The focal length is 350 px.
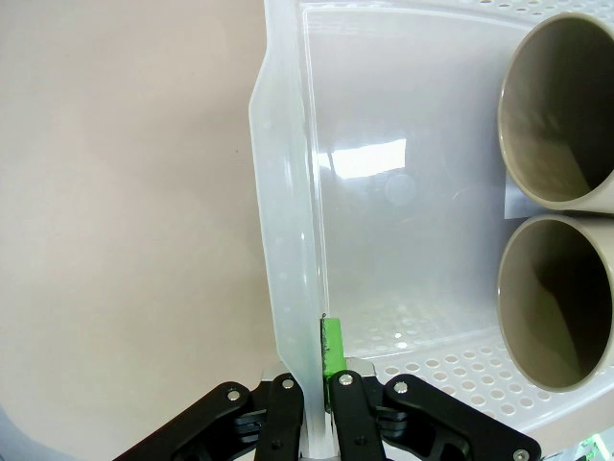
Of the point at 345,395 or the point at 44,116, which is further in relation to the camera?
the point at 44,116

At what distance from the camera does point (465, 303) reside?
0.198m

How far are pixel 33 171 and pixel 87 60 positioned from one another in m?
0.092

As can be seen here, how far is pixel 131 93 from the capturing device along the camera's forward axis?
179mm

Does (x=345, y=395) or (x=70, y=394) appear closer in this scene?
(x=345, y=395)

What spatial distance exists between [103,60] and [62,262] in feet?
0.483

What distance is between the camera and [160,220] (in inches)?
7.88

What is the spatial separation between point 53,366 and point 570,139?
1.421 feet

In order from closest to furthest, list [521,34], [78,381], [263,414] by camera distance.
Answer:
[263,414] < [521,34] < [78,381]

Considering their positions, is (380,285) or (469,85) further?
(380,285)

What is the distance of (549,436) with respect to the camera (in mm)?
239

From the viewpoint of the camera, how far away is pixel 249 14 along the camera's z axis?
0.537ft

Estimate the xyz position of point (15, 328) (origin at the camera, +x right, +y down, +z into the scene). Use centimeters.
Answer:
(-27.8, 8.9, 23.9)

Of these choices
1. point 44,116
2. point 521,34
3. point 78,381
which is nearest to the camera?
point 521,34

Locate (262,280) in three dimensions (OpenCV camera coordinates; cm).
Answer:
(-2.7, 2.7, 20.7)

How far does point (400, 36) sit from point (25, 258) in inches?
12.19

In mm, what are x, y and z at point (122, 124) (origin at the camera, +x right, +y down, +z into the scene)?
(-113, -68, 185)

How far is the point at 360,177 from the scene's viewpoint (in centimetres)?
18.1

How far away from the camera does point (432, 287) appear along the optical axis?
0.650 feet

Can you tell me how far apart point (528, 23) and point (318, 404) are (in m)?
0.232

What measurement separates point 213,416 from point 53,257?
0.692ft

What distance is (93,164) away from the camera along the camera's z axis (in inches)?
7.58

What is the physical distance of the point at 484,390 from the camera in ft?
0.521
